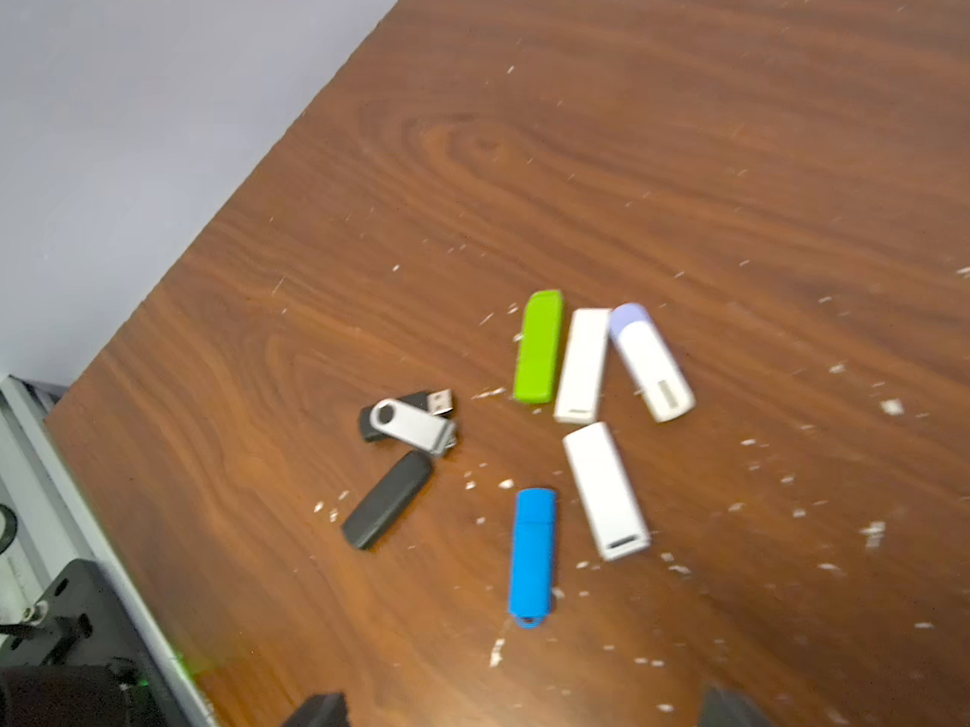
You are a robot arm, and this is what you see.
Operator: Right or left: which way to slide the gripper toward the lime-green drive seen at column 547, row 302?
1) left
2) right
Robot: 2)
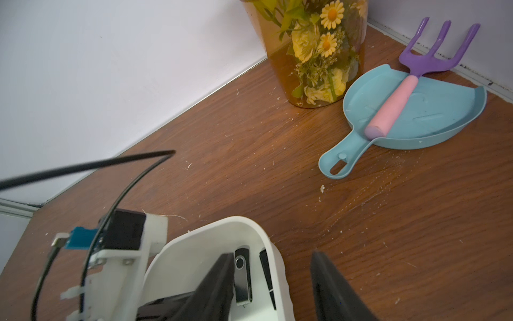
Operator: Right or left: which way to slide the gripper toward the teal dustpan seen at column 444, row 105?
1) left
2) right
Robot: 2)
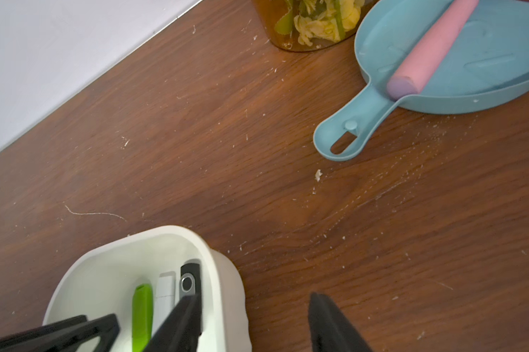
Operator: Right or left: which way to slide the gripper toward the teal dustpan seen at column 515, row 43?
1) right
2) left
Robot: 1)
